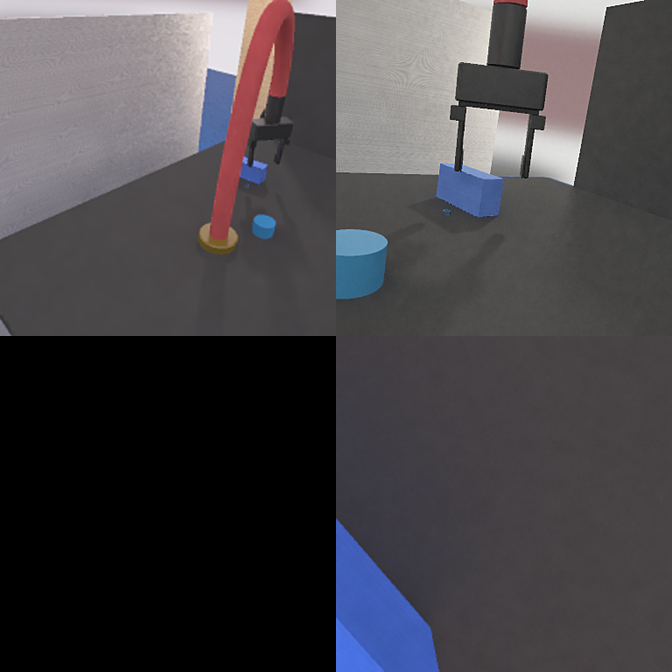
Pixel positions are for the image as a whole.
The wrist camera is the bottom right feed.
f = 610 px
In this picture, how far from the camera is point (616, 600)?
0.16m
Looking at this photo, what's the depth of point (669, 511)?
0.16m
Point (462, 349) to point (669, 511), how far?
0.06m
